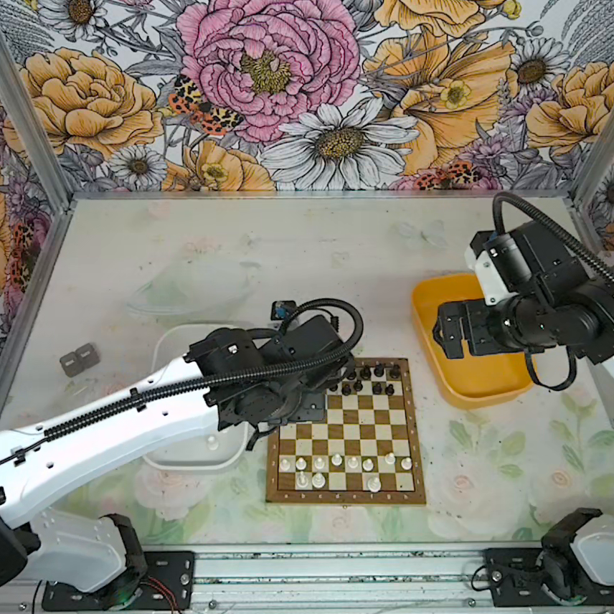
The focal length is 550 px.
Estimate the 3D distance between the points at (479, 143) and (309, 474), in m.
0.776
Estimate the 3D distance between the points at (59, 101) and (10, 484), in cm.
87.9
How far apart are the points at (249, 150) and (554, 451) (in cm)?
81.4
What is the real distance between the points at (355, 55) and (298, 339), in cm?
66.6
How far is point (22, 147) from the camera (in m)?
1.127
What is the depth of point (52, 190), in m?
1.240
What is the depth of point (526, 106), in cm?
112.1
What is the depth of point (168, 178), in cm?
126.8
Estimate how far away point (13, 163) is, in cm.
109.3
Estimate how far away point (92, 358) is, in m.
0.968
